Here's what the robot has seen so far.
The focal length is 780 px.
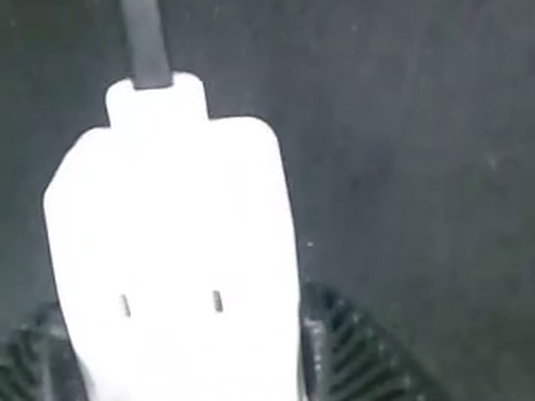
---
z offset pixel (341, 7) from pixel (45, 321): 1.2 inches
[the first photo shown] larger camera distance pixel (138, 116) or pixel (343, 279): pixel (343, 279)
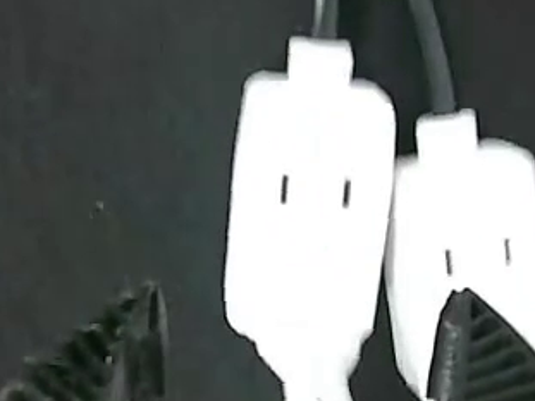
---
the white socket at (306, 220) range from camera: 5.9 inches
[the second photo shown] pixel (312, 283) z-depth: 5.8 inches
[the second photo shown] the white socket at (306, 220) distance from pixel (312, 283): 0.5 inches
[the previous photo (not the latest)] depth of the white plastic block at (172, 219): 4.1 inches
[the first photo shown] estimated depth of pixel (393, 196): 6.5 inches
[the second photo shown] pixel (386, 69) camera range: 6.5 inches
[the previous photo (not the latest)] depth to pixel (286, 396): 4.4 inches
